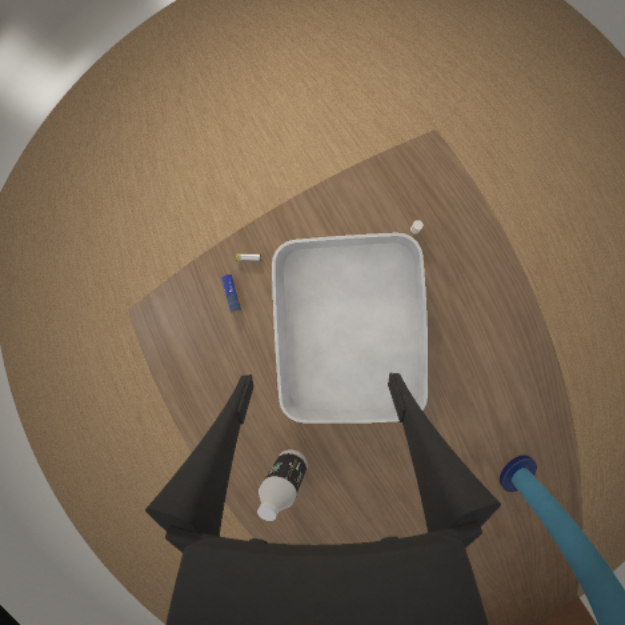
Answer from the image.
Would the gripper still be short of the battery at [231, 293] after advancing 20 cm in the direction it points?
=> Yes
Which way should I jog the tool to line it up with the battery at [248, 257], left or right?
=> Left, judging by the image.
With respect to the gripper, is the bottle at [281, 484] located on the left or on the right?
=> Left, I think.
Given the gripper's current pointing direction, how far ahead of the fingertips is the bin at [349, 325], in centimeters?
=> 30.6 cm forward.
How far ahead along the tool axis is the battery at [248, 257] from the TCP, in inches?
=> Still 14.7 in.
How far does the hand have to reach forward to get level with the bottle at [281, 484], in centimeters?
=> About 11.5 cm.
